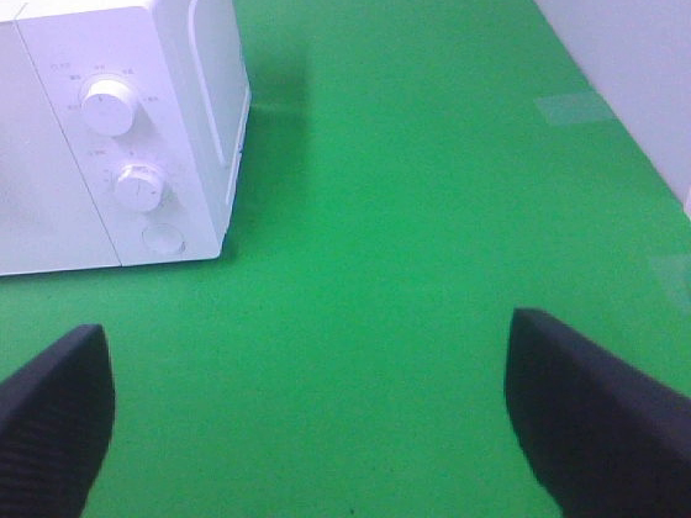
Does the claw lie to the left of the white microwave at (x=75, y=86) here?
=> No
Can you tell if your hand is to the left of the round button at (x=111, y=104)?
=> No
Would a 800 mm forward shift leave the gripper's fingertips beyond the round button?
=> Yes
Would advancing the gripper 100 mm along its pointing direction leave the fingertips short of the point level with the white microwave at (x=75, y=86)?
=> Yes
